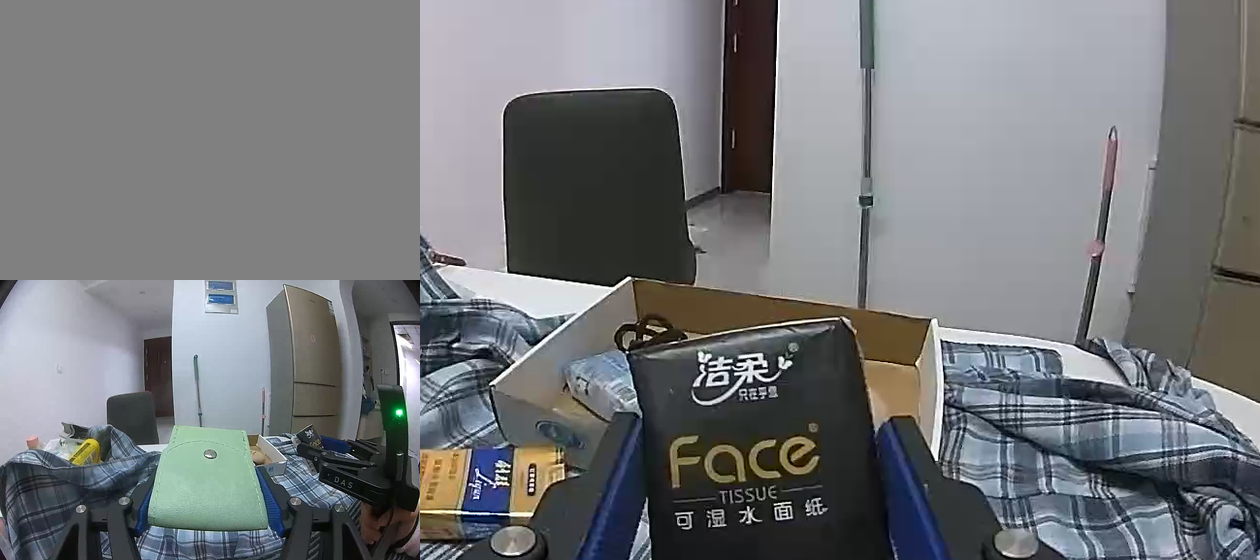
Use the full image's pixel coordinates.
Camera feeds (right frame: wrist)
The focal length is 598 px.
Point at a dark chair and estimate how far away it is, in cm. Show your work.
Location: (595, 190)
Edges: (502, 190), (684, 185)
Apparent size = sqrt((684 - 502)**2 + (190 - 185)**2) = 182 px
Physical size ~ 38.2 cm
Distance = focal length * physical size / apparent size = 598 * 38.2 / 182 = 125.5 cm
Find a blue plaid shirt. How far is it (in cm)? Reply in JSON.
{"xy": [1100, 500], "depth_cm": 28.4}
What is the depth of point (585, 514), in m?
0.085
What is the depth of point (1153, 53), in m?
1.097
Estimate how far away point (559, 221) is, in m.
1.163
